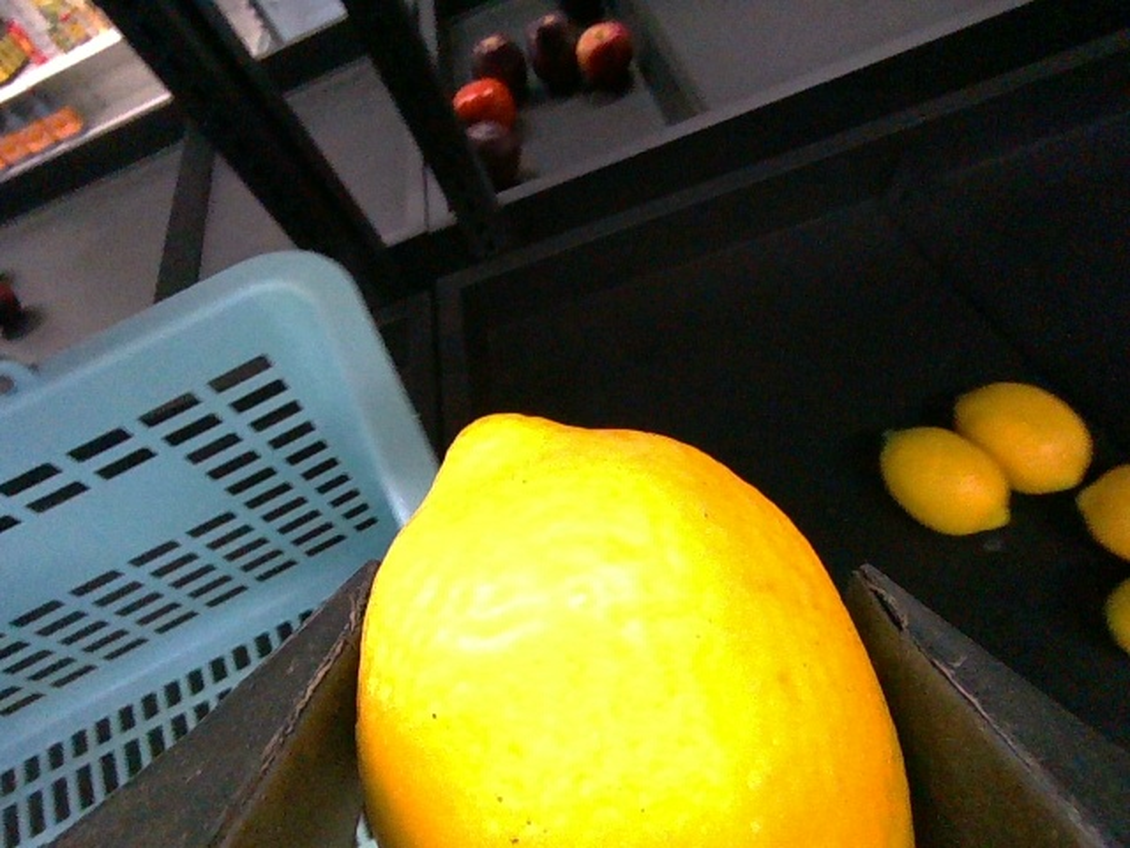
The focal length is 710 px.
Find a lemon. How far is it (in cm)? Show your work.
Location: (950, 486)
Edge pixels: (944, 430), (944, 532)
Size in pixels = 532 − 430 = 102 px
Real size ≈ 7.1 cm
Depth = focal length × real size ÷ size in pixels = 710 × 7.1 ÷ 102 = 49.4 cm
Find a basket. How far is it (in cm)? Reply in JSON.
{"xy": [221, 454], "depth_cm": 30.9}
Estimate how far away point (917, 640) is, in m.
0.08
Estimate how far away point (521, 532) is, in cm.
7.3
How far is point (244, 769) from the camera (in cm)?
6.2
